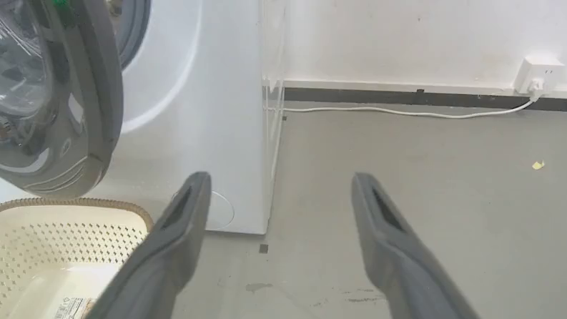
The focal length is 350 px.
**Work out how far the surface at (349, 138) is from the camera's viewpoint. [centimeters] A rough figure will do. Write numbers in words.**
Ninety-five centimetres

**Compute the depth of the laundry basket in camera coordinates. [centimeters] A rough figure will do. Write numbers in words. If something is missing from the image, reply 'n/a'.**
Fifty-nine centimetres

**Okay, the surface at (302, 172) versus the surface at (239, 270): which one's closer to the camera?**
The surface at (239, 270)

